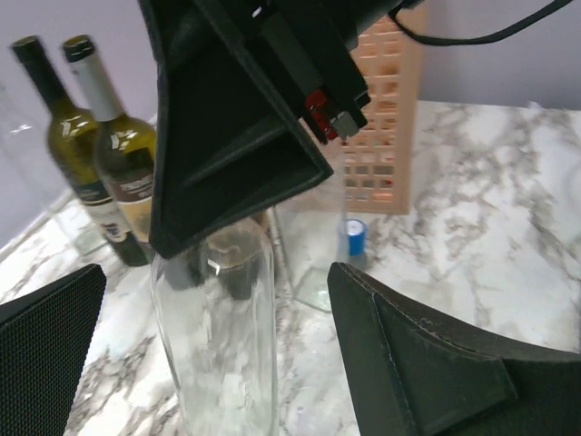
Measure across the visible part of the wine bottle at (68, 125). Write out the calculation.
True span ≈ 26.5 cm
Opposite edges: (36, 37), (116, 253)
Span in pixels = √((116 - 36)² + (253 - 37)²) = 230 px
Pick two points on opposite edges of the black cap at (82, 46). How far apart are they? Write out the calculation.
True span ≈ 2.5 cm
Opposite edges: (64, 53), (93, 42)
Span in pixels = √((93 - 64)² + (53 - 42)²) = 31 px
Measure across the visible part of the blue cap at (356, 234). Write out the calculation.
True span ≈ 3.8 cm
Opposite edges: (355, 219), (359, 255)
Span in pixels = √((359 - 355)² + (255 - 219)²) = 36 px
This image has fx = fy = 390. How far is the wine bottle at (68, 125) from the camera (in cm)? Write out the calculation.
Distance = focal length · true span / span in pixels = 390 · 26.5 / 230 = 44.9 cm
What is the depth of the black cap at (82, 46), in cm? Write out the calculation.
Distance = focal length · true span / span in pixels = 390 · 2.5 / 31 = 31.5 cm
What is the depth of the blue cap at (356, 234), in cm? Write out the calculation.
Distance = focal length · true span / span in pixels = 390 · 3.8 / 36 = 41.2 cm
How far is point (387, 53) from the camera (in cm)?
36.6
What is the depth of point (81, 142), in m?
0.41
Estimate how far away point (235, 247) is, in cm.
18.2
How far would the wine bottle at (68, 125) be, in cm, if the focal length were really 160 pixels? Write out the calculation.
Distance = focal length · true span / span in pixels = 160 · 26.5 / 230 = 18.4 cm
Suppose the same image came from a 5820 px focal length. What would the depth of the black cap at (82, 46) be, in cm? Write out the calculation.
Distance = focal length · true span / span in pixels = 5820 · 2.5 / 31 = 469.4 cm
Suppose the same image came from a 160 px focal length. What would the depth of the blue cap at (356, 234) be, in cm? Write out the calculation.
Distance = focal length · true span / span in pixels = 160 · 3.8 / 36 = 16.9 cm
